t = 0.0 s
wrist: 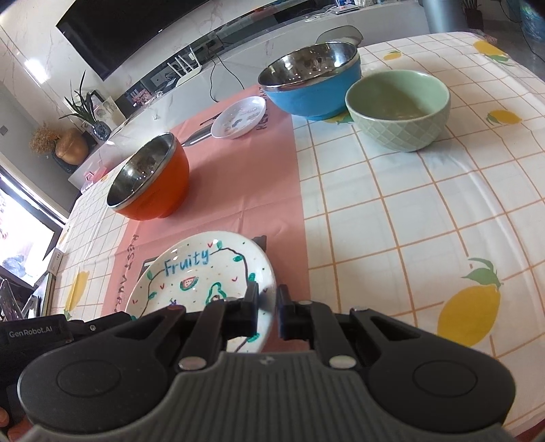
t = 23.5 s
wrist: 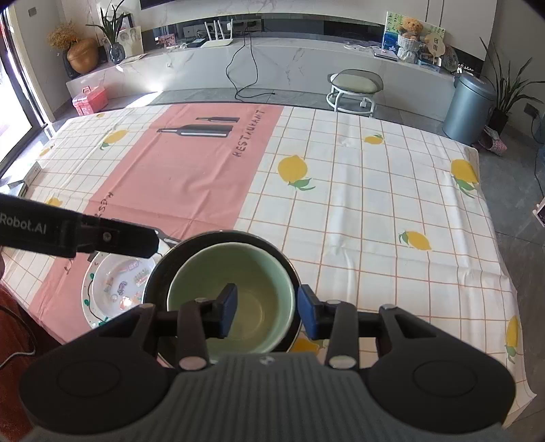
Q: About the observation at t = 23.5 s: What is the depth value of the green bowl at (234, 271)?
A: 0.189 metres
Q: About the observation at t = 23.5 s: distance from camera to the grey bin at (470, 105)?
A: 0.898 metres
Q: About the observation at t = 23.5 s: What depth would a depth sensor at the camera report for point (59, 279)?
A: 0.300 metres
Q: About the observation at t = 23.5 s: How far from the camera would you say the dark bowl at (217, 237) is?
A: 0.199 metres
